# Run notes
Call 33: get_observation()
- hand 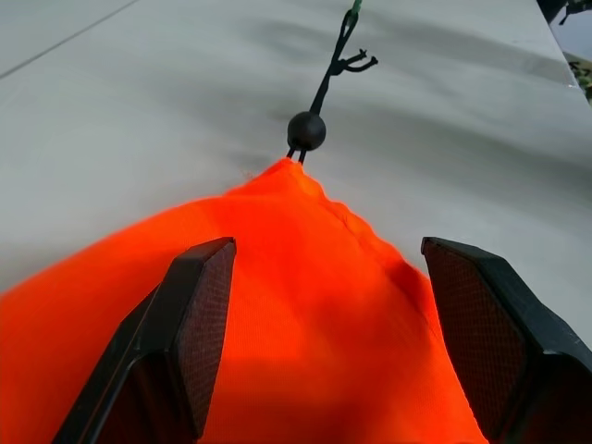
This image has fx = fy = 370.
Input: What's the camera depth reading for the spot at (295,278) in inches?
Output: about 4.3 inches
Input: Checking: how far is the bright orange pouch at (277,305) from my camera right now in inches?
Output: about 4.1 inches
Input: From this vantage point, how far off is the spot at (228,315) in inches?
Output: about 3.9 inches
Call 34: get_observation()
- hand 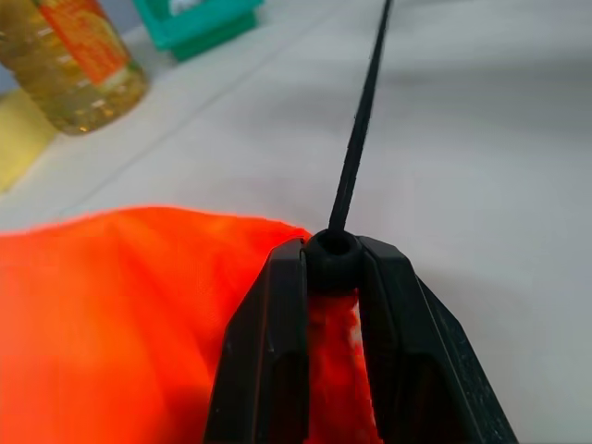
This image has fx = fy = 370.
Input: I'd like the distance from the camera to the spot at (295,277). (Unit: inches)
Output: about 2.9 inches
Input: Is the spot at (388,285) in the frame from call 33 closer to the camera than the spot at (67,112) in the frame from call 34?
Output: yes
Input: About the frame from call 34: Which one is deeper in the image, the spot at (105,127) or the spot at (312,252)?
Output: the spot at (105,127)
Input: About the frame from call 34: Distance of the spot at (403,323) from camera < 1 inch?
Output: no
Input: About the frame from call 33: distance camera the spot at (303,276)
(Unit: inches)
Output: about 4.3 inches
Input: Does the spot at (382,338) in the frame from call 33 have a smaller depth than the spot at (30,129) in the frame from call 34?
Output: yes
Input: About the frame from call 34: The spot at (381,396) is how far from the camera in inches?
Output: about 2.7 inches
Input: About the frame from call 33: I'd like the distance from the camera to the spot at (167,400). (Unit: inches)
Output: about 2.4 inches
